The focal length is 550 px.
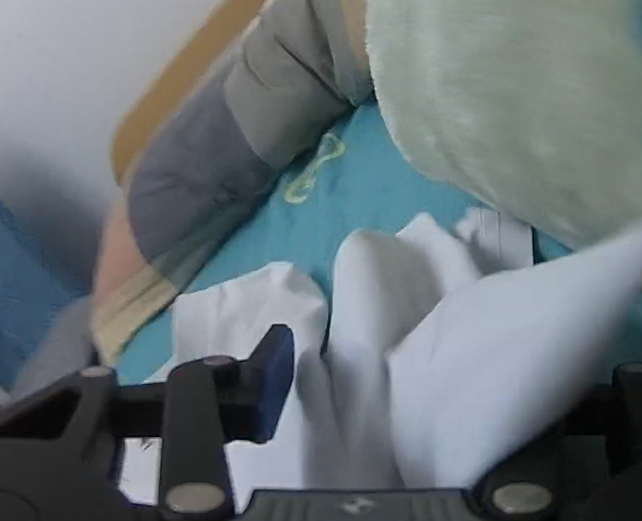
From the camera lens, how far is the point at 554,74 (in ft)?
0.351

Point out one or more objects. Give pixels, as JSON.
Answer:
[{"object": "bunched white sleeve", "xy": [472, 333]}, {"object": "teal sheet", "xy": [352, 168]}]

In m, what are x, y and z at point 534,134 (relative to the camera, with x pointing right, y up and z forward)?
(0.052, 0.030, 0.126)

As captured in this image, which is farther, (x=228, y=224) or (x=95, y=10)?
(x=95, y=10)

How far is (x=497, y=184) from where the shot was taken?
16.6 centimetres

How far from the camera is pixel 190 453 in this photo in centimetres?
7.1

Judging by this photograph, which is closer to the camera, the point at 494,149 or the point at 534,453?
the point at 534,453

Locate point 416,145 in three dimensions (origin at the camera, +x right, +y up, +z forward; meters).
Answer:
(0.036, 0.043, 0.206)

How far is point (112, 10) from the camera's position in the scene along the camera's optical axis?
2.861 ft

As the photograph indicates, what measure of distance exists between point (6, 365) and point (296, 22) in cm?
113.4

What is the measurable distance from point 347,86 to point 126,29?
627 millimetres

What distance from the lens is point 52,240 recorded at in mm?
1183

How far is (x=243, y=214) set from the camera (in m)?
0.518

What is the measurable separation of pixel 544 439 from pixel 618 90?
0.217ft

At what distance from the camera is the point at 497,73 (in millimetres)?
125

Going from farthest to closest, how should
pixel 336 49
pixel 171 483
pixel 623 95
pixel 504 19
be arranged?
pixel 336 49, pixel 504 19, pixel 623 95, pixel 171 483

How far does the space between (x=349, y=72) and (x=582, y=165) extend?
358mm

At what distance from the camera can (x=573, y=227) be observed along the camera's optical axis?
14.6 centimetres
